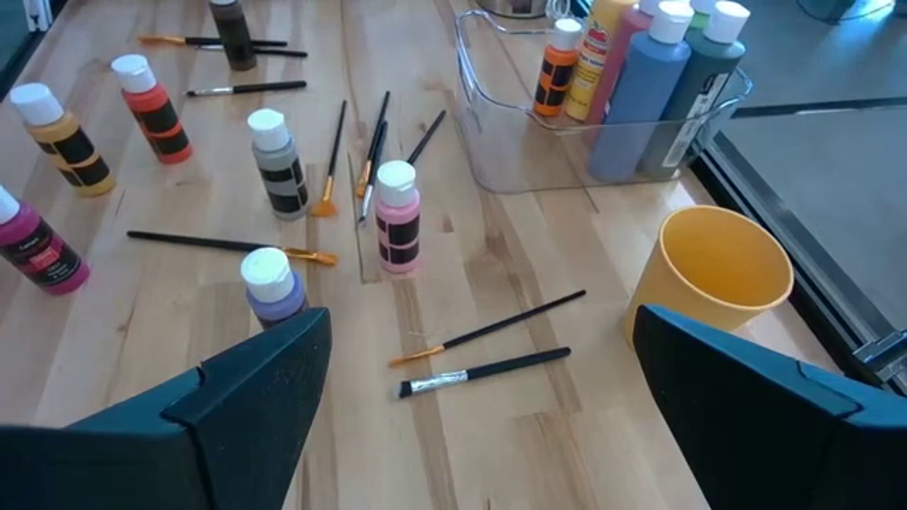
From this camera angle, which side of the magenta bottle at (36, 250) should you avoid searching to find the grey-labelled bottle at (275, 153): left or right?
left
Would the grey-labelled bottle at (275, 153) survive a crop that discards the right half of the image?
yes
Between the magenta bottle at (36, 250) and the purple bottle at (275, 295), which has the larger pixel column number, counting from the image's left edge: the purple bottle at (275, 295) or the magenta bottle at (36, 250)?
the purple bottle
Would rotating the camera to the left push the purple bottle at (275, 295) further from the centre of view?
no
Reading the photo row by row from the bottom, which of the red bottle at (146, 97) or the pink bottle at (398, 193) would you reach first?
the pink bottle
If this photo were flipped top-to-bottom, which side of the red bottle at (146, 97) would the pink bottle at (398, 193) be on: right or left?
right
